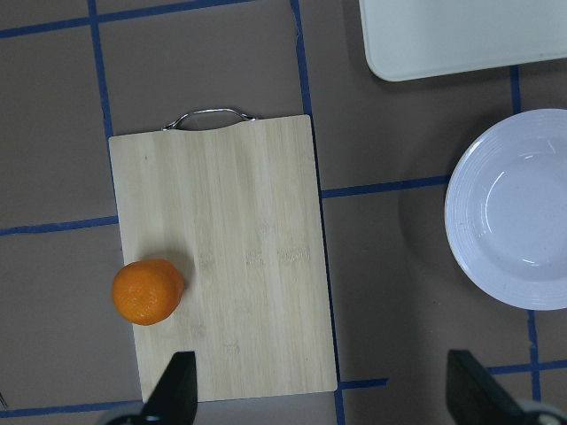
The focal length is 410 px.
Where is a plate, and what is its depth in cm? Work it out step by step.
Location: (507, 192)
Edges: (505, 119), (505, 302)
Size in the image = 302 - 119 = 183 px
Real size: about 20.4 cm
Distance = focal length * real size / size in the image = 410 * 20.4 / 183 = 45.7 cm
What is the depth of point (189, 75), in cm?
49.4
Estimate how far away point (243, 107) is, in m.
0.49
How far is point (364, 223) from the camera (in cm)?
49.7
